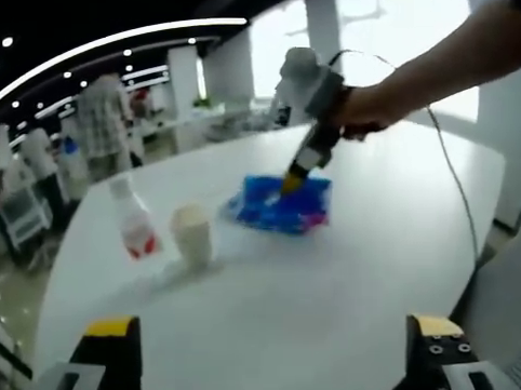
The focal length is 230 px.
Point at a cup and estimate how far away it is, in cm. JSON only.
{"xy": [190, 228], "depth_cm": 31.0}
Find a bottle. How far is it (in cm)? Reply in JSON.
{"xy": [139, 239], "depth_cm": 27.3}
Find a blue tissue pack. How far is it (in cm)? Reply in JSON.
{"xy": [301, 211], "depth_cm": 31.8}
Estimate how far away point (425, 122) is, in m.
1.765
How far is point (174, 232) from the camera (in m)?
0.314
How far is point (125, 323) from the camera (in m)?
0.087
